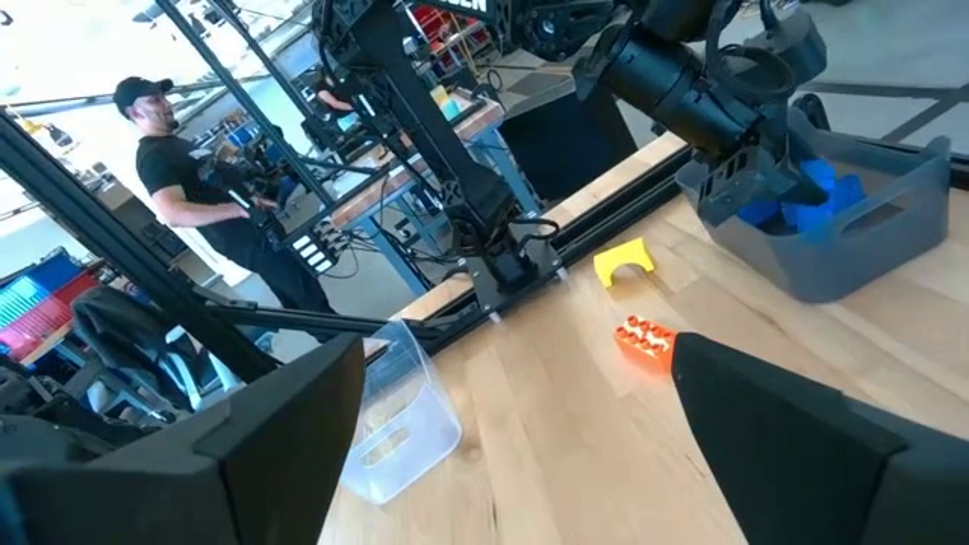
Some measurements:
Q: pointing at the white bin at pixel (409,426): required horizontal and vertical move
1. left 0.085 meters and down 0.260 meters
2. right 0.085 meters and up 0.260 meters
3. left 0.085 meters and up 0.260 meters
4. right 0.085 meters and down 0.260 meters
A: 1. left 0.085 meters and down 0.260 meters
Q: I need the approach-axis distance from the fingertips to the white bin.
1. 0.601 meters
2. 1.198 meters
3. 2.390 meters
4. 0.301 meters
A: 4. 0.301 meters
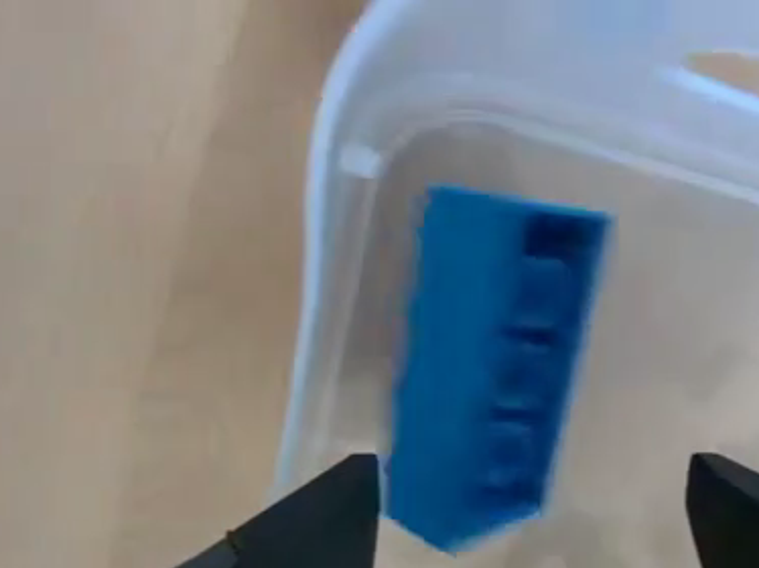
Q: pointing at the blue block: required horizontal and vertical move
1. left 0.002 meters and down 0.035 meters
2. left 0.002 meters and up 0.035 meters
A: 2. left 0.002 meters and up 0.035 meters
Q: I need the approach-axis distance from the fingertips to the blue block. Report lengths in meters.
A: 0.027 meters.
